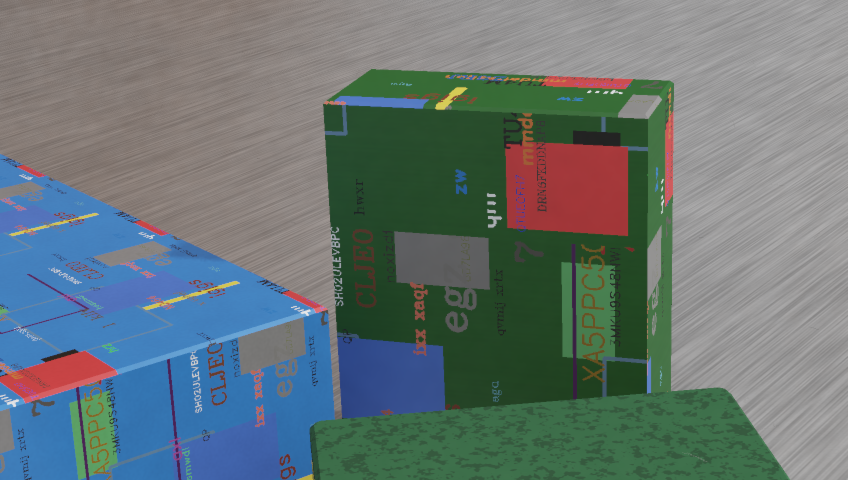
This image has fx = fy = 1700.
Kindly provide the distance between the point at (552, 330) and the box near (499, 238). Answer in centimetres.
2.4 cm
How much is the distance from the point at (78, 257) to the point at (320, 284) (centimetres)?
13.6 cm
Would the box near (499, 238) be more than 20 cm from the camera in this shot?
yes
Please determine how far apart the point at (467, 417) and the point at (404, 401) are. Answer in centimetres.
5.5 cm
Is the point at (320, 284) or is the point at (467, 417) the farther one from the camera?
the point at (320, 284)
